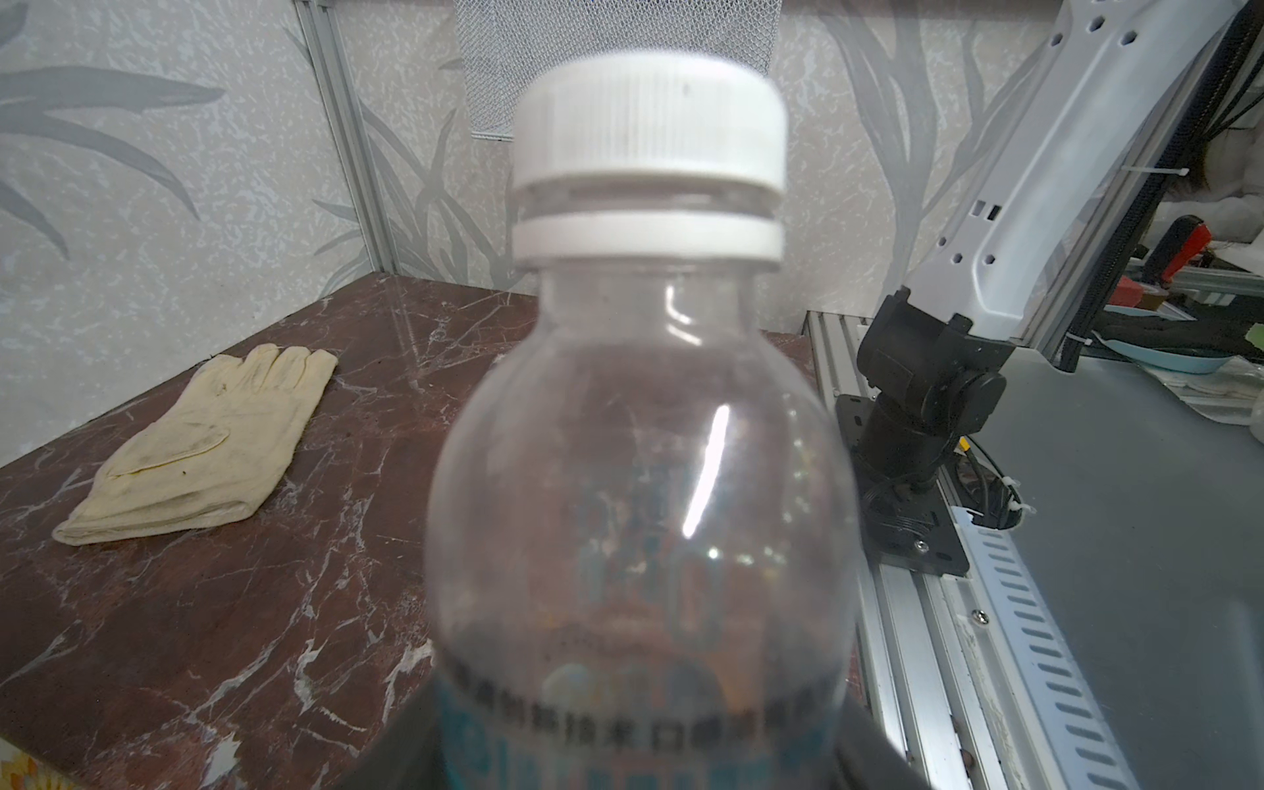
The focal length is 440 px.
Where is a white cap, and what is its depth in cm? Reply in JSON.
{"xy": [625, 113], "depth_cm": 4.8}
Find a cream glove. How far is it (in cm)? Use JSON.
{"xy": [195, 473], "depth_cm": 37.8}
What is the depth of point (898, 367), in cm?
32.9
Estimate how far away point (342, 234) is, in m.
0.723
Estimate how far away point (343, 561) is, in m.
0.327
